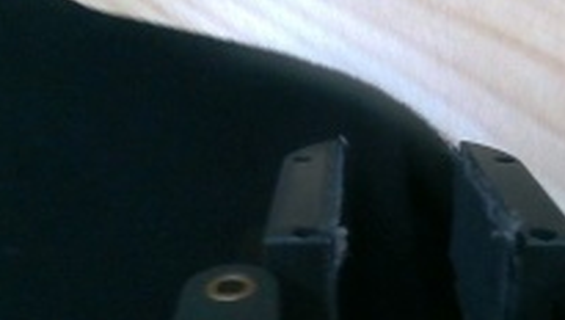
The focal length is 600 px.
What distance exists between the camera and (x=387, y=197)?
0.104 meters

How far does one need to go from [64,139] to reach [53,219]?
1.9 centimetres

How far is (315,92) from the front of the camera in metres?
0.124

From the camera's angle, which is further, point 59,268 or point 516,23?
point 516,23

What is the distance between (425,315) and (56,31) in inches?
4.34

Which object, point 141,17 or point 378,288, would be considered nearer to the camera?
point 378,288

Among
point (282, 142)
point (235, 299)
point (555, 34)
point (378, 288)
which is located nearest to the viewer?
point (235, 299)

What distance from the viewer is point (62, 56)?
144 mm

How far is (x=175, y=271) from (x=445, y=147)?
0.187 feet

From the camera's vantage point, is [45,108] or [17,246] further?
[45,108]

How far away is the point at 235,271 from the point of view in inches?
2.87

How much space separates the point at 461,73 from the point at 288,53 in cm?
4.2

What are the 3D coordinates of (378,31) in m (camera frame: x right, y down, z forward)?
(0.024, -0.032, 0.147)

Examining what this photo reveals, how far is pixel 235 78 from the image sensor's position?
13.0 cm

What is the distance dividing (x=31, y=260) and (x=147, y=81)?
0.147 feet

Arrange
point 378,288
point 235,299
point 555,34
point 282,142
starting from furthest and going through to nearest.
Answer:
point 555,34 → point 282,142 → point 378,288 → point 235,299

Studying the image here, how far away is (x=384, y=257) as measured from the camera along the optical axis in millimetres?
98

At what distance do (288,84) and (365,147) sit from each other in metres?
0.024

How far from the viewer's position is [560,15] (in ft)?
0.468

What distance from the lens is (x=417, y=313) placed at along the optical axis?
0.311 feet

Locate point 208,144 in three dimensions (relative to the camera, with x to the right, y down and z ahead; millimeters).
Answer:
(-15, -3, 122)

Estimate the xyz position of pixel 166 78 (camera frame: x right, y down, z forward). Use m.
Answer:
(-0.025, -0.018, 0.134)

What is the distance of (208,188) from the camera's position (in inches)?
4.60
